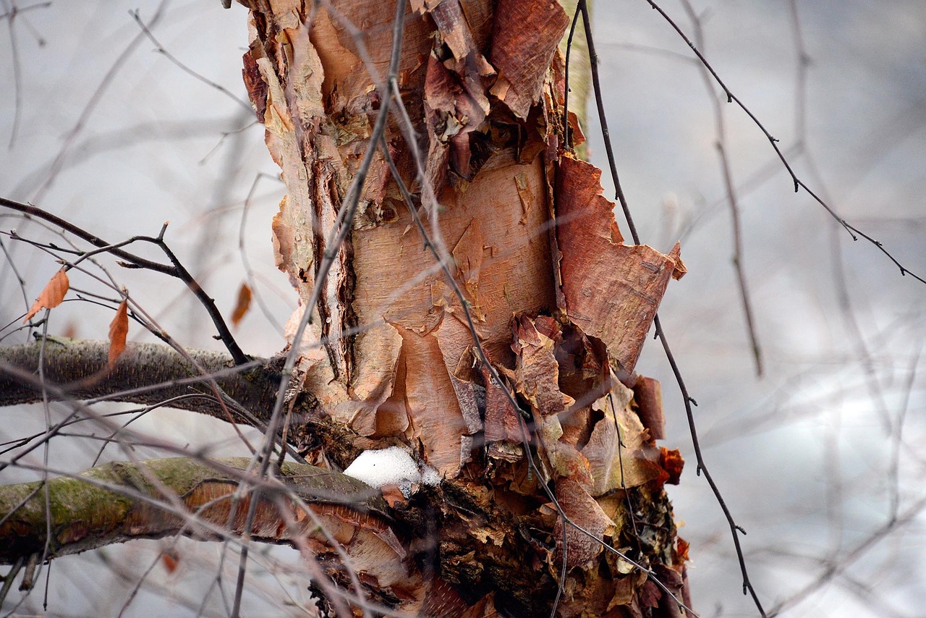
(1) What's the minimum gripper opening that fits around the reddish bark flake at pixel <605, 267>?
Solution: approximately 2.7 inches
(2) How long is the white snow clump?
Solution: approximately 2.2 inches
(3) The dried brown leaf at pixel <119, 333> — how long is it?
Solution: approximately 1.6 inches
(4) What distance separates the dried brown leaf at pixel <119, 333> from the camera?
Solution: approximately 23.0 inches
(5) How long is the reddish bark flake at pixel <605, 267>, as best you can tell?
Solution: approximately 5.0 inches
